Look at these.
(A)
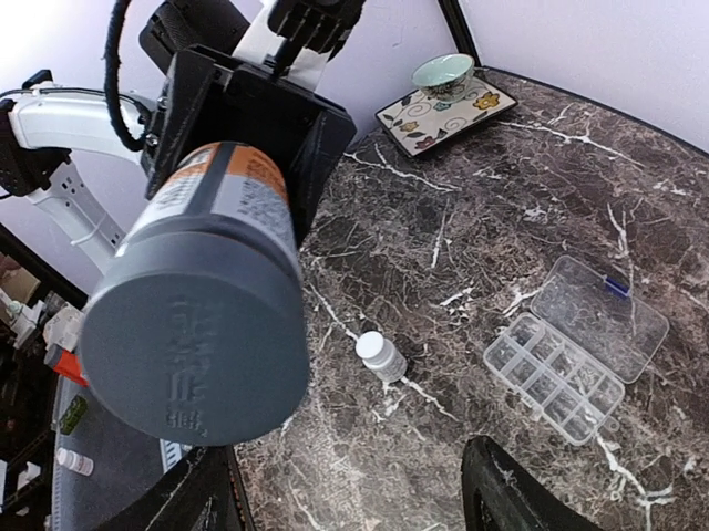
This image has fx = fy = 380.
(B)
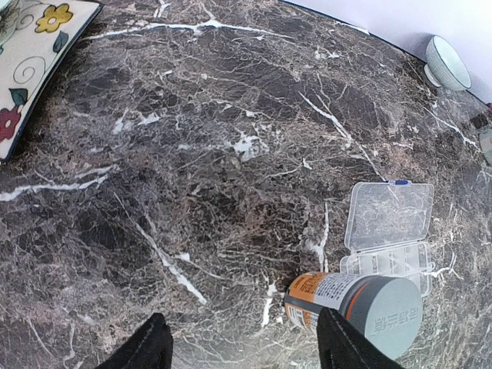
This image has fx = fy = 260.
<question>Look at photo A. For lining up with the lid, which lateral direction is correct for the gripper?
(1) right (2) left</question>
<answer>1</answer>
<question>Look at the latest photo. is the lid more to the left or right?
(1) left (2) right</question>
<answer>2</answer>
